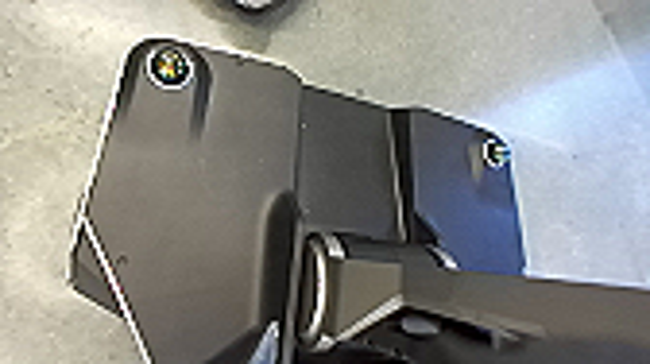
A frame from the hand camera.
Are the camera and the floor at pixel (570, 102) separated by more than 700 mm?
Yep.

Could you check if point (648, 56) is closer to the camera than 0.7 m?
Nope.

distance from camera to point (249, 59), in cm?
Roughly 48.7 cm.

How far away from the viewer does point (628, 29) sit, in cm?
Roughly 148.4 cm.

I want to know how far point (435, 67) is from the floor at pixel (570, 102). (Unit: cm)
Roughly 61.4 cm.

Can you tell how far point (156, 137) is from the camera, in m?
Roughly 0.415 m.

